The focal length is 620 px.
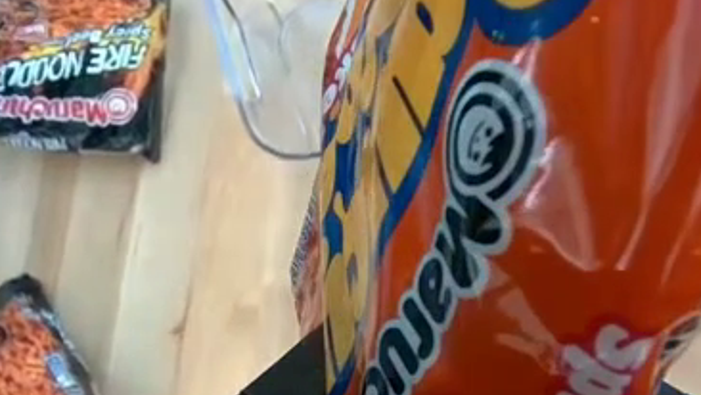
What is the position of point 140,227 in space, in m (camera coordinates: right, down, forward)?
(-0.132, 0.020, 0.405)

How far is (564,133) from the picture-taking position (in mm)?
51

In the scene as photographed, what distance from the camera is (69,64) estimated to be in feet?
1.355

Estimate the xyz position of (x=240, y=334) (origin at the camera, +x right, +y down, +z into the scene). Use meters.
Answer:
(-0.065, 0.081, 0.369)

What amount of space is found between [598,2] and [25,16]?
1.505 ft

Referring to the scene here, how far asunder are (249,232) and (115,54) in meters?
0.143

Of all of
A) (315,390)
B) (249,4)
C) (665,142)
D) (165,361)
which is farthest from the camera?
(249,4)

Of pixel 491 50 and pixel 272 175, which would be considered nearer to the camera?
pixel 491 50

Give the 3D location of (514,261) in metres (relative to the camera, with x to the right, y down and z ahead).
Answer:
(0.015, 0.006, 0.054)

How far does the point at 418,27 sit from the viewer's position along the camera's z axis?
0.067m

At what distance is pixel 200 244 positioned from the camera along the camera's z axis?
0.393 metres

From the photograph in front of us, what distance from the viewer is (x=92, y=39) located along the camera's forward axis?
1.365ft

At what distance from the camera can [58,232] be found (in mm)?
415

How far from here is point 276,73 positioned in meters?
0.419

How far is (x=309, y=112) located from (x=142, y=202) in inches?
4.77

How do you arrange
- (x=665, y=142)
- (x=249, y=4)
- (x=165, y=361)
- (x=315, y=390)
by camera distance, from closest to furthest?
(x=665, y=142) → (x=315, y=390) → (x=165, y=361) → (x=249, y=4)

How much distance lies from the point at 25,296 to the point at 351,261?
0.365 meters

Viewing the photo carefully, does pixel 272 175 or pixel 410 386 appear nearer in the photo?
pixel 410 386

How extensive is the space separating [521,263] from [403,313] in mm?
15

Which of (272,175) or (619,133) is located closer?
(619,133)

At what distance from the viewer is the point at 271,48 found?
425mm

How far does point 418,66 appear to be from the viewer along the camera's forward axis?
66 millimetres

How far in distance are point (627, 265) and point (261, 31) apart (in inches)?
16.00
